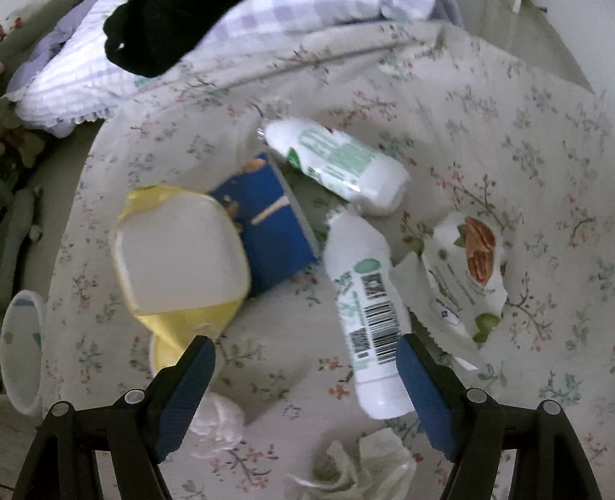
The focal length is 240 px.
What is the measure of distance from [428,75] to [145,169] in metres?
0.303

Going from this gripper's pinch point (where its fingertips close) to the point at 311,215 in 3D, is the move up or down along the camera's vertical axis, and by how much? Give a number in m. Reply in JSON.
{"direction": "up", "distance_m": 0.060}

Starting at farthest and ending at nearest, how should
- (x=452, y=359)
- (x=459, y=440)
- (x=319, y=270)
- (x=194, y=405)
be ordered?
(x=319, y=270), (x=452, y=359), (x=194, y=405), (x=459, y=440)

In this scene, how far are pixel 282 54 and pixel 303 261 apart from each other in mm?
194

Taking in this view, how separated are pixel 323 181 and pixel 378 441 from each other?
0.541 feet

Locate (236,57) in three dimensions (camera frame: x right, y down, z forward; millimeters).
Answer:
(-65, -195, 190)

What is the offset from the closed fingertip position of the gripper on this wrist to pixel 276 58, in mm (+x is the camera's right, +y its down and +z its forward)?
(-24, -218, 53)

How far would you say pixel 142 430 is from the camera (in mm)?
50

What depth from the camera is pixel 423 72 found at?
0.189m

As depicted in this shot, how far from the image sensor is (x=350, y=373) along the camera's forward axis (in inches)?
5.54

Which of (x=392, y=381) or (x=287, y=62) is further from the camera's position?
(x=287, y=62)

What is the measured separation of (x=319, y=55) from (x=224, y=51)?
10.2 cm

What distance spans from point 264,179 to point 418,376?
0.134 meters

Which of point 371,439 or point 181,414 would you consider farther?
point 371,439

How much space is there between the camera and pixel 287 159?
0.152 meters

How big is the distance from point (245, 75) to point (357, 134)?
0.128 metres

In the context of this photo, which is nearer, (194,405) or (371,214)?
(194,405)

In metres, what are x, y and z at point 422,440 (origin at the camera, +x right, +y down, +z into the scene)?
(0.077, 0.119, 0.115)

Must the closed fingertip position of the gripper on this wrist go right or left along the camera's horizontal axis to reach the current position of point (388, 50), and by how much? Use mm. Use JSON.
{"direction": "right", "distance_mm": 78}

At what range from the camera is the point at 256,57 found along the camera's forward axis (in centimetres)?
18.5

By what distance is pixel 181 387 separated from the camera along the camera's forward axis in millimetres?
70

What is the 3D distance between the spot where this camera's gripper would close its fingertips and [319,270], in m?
0.046

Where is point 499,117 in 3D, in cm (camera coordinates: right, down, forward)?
(20.2, -13.9, 16.9)

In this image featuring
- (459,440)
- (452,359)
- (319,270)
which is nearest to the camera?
(459,440)

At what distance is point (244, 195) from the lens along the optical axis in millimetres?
150

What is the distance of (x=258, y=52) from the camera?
0.592 feet

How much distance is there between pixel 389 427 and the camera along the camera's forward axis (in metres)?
0.122
